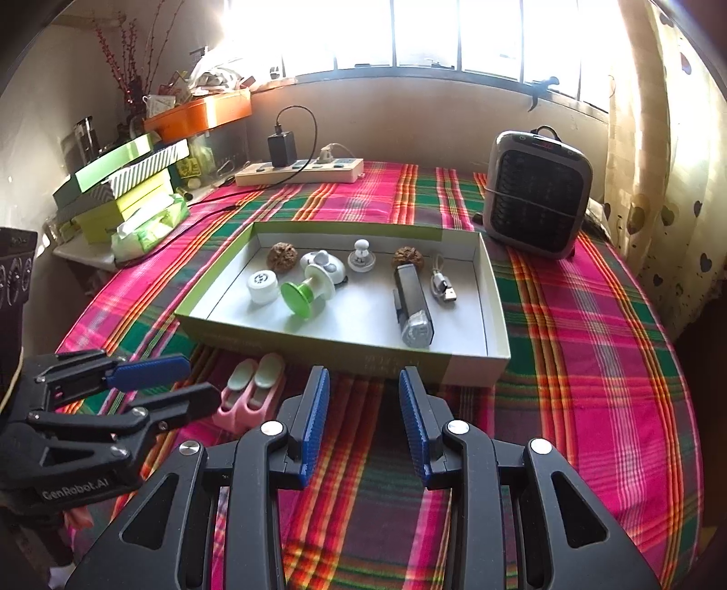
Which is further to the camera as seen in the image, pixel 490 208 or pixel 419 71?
pixel 419 71

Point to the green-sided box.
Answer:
[411,366]

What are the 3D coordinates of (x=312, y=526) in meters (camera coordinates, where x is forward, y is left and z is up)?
(0.115, 0.027, -0.120)

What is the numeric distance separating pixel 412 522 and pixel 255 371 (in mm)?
132

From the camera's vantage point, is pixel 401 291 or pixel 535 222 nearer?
pixel 401 291

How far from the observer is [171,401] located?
0.11m

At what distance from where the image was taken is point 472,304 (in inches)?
8.80

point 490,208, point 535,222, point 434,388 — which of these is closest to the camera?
point 434,388

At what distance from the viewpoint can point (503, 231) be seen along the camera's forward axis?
0.28 meters

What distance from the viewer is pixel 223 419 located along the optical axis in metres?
0.14

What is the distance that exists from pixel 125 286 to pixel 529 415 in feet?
1.53

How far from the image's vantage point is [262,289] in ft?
0.74

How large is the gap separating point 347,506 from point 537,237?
0.30 m

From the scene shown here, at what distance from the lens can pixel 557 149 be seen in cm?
19.3

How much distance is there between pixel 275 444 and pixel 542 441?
0.268 feet

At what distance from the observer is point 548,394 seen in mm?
160

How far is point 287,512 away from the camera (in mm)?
120

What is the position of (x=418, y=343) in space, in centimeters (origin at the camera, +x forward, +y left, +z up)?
(19.2, -4.0, -2.7)
